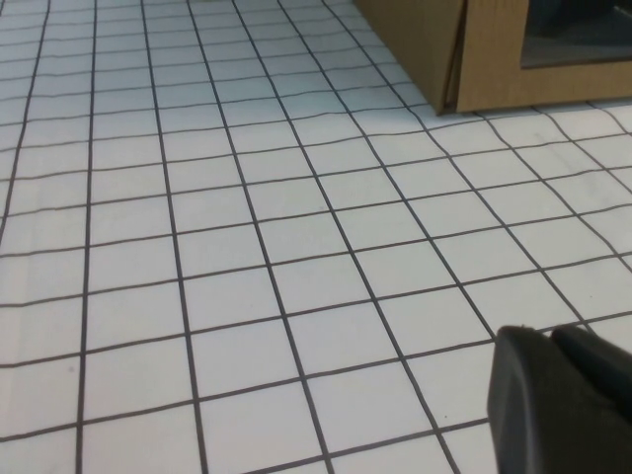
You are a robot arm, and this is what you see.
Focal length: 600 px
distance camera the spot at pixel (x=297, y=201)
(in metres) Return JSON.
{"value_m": 0.376}

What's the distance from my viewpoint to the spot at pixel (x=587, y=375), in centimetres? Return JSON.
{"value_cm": 9.4}

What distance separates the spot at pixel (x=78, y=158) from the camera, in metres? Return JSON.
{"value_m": 0.414}

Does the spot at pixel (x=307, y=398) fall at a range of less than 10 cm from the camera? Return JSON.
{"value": false}

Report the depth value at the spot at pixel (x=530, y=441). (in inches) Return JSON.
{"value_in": 3.0}

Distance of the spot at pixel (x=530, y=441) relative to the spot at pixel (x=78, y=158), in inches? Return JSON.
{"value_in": 15.6}

